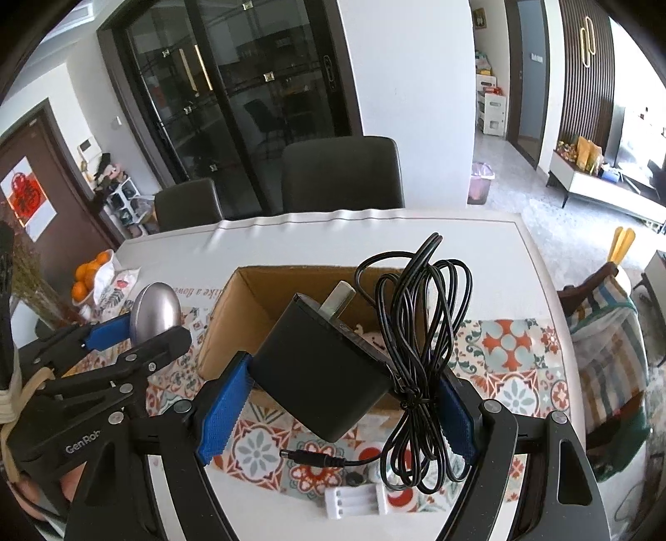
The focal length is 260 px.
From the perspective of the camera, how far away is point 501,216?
0.498 m

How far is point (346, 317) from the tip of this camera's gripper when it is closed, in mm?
223

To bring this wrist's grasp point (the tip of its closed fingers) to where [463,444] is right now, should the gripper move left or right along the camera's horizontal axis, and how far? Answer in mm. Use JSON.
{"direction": "right", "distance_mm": 40}

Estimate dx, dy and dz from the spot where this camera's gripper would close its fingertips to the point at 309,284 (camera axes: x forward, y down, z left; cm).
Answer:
(17.8, -3.9, 3.5)

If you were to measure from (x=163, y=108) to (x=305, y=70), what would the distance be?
1.082 meters

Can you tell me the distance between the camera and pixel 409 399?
0.305 ft

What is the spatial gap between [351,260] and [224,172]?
5.266 ft

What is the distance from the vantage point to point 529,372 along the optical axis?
289 millimetres

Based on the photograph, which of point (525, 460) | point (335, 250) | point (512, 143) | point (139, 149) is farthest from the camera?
point (512, 143)

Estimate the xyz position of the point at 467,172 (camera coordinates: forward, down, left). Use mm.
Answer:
(1209, -640, -733)

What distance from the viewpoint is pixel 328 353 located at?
100mm

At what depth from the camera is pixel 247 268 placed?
1.012 ft

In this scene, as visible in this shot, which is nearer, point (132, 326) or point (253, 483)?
point (132, 326)

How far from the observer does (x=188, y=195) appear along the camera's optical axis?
713 millimetres

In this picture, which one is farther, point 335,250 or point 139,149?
point 139,149

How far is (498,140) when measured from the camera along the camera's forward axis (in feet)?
7.897

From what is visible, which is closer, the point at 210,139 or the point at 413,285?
the point at 413,285

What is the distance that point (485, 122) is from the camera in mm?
2386

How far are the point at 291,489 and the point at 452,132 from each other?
1472 mm

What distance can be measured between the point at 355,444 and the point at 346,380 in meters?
0.257

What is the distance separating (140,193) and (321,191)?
1.902 meters

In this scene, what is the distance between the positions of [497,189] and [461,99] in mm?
1124

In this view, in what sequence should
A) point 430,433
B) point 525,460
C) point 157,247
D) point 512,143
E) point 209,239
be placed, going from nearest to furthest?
point 430,433, point 525,460, point 209,239, point 157,247, point 512,143

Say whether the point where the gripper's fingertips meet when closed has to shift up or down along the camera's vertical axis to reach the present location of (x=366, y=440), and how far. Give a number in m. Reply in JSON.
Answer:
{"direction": "down", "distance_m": 0.164}

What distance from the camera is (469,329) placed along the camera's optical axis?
0.357m

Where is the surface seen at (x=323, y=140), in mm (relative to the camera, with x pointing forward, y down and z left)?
(672, -433, 41)

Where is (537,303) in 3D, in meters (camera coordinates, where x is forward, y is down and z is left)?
(0.352, 0.030, -0.354)
